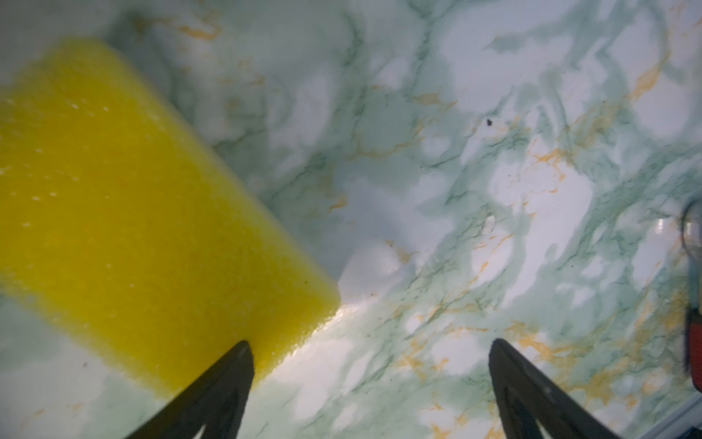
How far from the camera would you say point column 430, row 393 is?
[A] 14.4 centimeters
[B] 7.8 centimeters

[A]

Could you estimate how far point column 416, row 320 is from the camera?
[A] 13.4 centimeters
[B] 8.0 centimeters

[A]

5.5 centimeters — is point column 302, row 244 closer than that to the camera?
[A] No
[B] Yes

[A]

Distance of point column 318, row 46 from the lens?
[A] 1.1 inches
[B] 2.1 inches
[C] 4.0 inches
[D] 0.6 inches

[C]

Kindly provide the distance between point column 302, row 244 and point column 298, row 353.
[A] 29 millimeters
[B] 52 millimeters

[B]

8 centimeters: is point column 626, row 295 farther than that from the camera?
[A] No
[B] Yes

[B]

